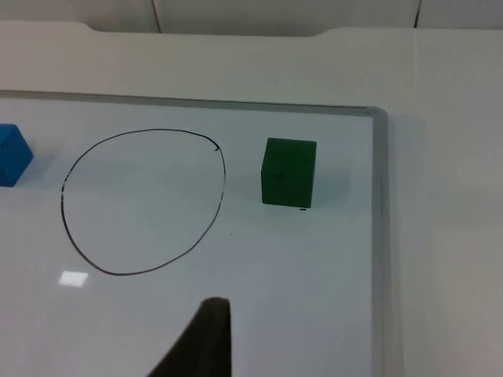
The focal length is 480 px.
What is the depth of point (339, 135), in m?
0.56
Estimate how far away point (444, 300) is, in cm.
41.0
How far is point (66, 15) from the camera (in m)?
0.80
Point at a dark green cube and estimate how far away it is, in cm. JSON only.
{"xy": [288, 172], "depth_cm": 45.1}
